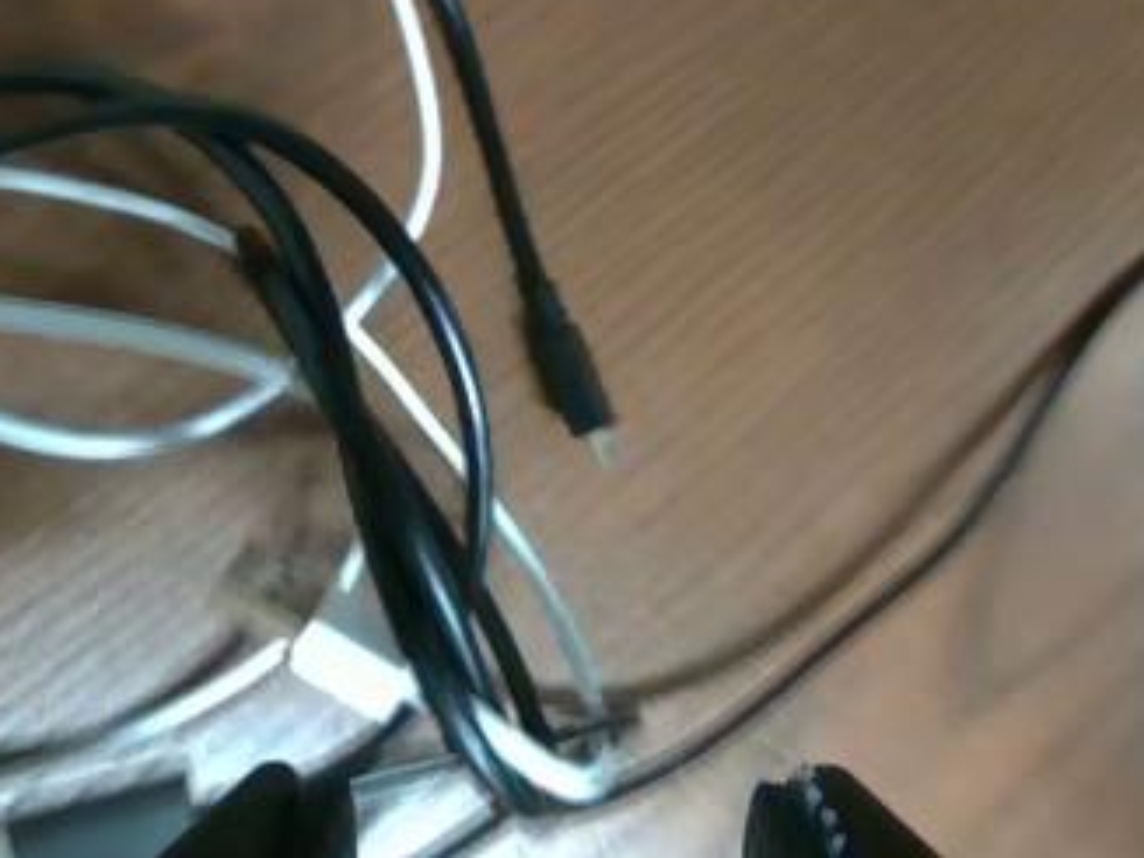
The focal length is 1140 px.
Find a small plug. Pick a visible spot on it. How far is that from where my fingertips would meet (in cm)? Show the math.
Where the fingertips would meet: pixel (542, 831), depth ≈ 9.5 cm
Small plug: pixel (565, 369), depth ≈ 22.3 cm
Ahead = object depth - fingertip depth = 22.3 - 9.5 = 12.8 cm
Right of the fingertips ≈ 0.3 cm
Down from the fingertips ≈ -4.5 cm
Straight-line distance = sqrt(ahead^2 + right^2 + down^2) = sqrt(12.8^2 + 0.3^2 + (-4.5)^2) = 13.6 cm
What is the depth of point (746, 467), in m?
0.249
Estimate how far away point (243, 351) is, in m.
0.197
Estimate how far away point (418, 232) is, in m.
0.211
